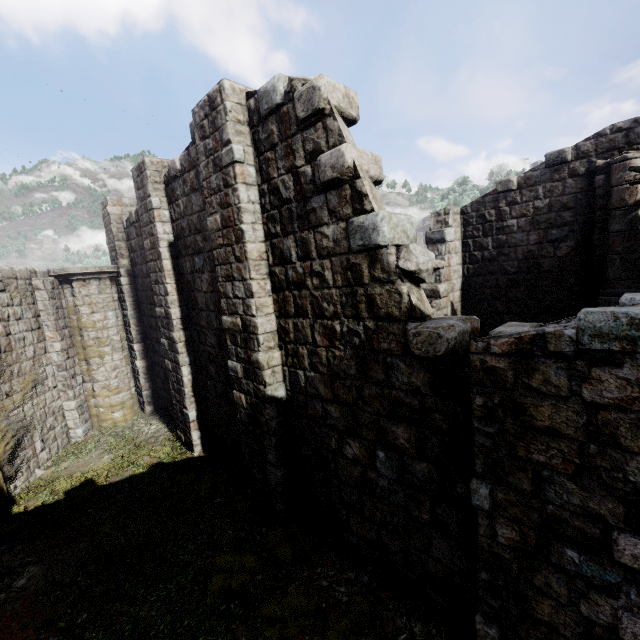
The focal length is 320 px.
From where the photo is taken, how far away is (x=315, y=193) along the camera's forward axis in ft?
15.7

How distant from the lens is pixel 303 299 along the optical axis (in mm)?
5402

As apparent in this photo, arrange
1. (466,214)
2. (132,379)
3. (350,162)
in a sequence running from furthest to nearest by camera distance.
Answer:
(132,379) > (466,214) > (350,162)

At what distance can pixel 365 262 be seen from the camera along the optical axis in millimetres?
4359

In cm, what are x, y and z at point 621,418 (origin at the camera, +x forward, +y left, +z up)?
(242, -228, -75)

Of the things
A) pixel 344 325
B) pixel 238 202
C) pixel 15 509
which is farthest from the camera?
pixel 15 509

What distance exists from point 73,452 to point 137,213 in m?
8.41

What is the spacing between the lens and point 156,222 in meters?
8.56

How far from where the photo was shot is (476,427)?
10.6 ft

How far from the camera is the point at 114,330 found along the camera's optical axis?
12.5m

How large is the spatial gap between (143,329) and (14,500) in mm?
6200

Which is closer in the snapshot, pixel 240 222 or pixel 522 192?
pixel 240 222

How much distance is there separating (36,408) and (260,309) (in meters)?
9.39

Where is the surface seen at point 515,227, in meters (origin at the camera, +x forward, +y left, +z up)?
(11.09, -6.77, 3.20)

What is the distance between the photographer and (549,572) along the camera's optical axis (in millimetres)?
2977

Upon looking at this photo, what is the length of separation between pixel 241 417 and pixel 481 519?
4.90m

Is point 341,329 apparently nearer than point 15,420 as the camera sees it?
Yes

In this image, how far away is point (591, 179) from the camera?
951cm

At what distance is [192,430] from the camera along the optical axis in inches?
369

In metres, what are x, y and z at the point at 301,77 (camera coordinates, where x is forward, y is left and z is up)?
(4.68, 0.27, 3.55)

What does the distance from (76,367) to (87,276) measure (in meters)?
3.43

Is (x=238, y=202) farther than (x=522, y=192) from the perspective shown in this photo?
No

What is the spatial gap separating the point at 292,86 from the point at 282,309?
136 inches
